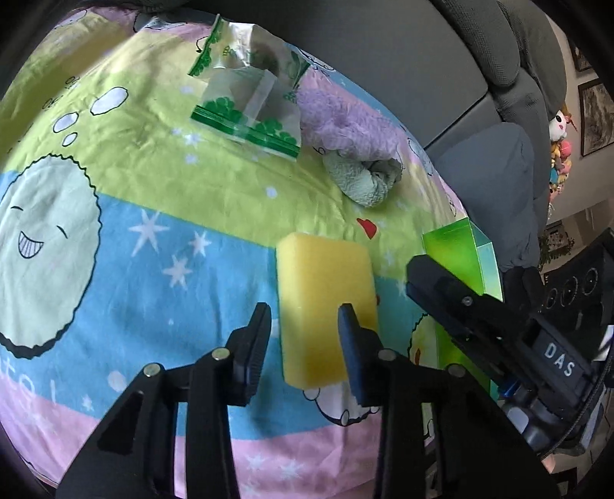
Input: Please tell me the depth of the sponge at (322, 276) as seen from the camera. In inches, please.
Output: 5.5 in
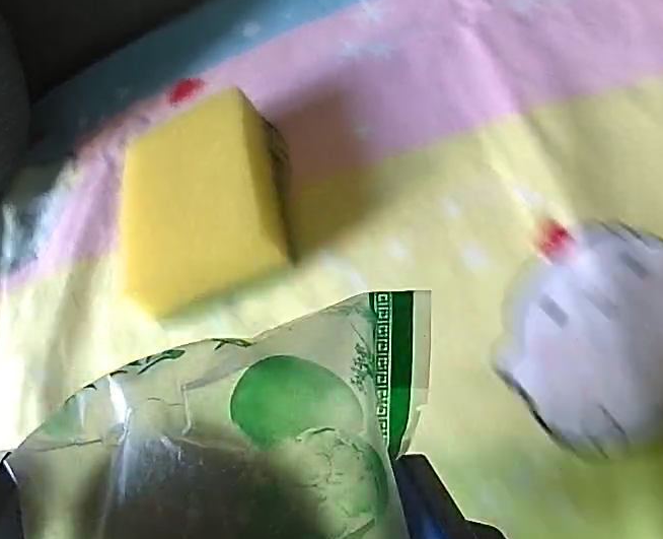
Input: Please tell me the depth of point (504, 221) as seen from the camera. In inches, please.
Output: 8.1 in
